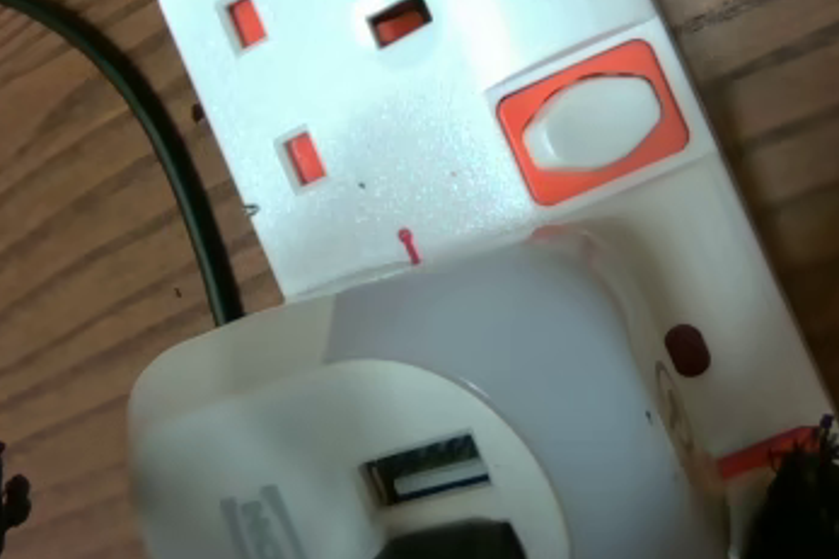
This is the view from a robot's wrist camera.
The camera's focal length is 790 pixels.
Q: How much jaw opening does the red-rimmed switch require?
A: 0.021m.
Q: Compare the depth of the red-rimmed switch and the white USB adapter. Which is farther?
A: The red-rimmed switch.
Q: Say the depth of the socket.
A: 0.109m.
